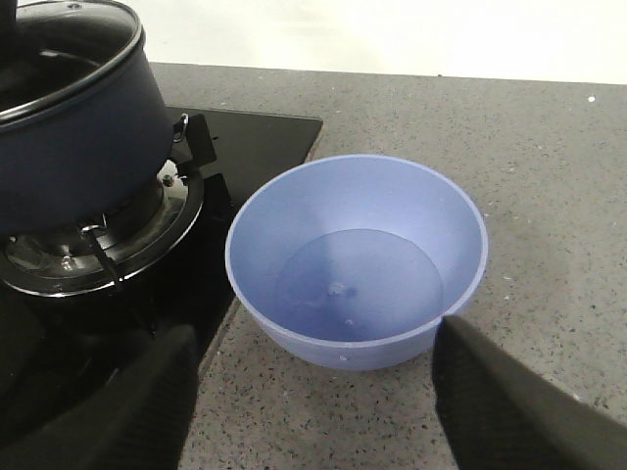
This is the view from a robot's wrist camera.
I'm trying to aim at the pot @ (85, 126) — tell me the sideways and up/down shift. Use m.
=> Left 0.133 m, up 0.025 m
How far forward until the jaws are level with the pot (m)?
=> 0.188 m
